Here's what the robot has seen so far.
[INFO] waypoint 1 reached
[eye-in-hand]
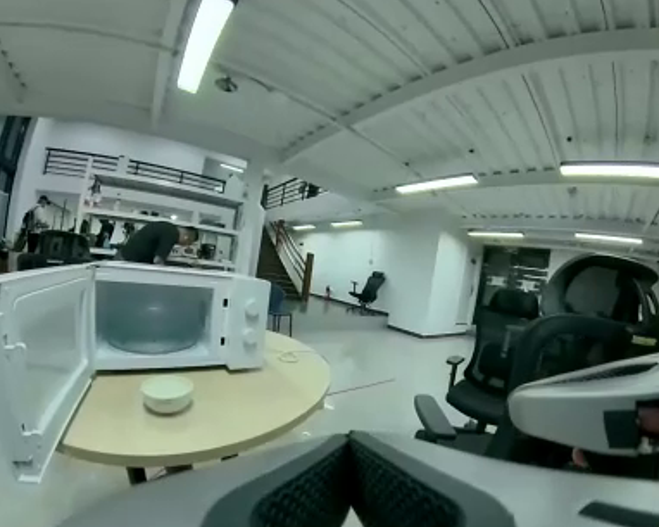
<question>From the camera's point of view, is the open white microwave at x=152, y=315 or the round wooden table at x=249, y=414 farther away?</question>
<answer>The open white microwave</answer>
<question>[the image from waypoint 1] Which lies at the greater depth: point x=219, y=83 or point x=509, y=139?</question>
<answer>Point x=509, y=139</answer>
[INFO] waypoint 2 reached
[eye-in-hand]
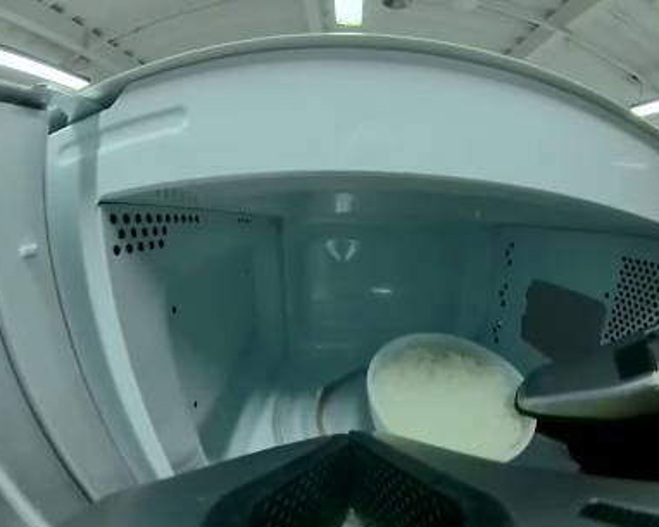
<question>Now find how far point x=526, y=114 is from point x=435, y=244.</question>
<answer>0.9 feet</answer>
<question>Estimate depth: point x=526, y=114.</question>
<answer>0.2 feet</answer>
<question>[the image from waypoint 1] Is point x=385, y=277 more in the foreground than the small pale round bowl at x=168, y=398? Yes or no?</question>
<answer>No</answer>
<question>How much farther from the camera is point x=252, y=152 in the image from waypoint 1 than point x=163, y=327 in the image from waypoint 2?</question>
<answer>12.4 feet</answer>
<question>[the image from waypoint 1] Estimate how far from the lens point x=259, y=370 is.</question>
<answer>2.3 feet</answer>
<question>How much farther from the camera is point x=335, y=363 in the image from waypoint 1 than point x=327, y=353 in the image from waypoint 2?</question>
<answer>8.8 feet</answer>
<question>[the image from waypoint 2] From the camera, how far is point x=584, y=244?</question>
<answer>0.6 feet</answer>
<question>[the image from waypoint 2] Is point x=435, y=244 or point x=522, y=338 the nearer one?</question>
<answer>Point x=522, y=338</answer>
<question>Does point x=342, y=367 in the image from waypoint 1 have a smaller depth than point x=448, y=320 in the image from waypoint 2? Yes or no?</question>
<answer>No</answer>
